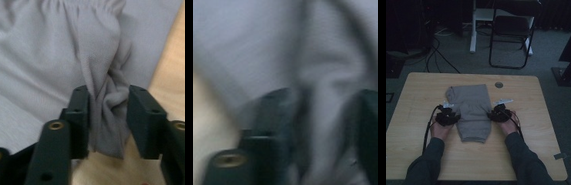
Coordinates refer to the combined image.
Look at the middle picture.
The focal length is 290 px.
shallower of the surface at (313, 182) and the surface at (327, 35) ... surface at (313, 182)
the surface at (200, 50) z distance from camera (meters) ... 0.108
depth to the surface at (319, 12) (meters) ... 0.118
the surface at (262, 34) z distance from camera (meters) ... 0.116
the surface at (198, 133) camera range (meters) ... 0.115
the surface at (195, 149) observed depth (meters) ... 0.111
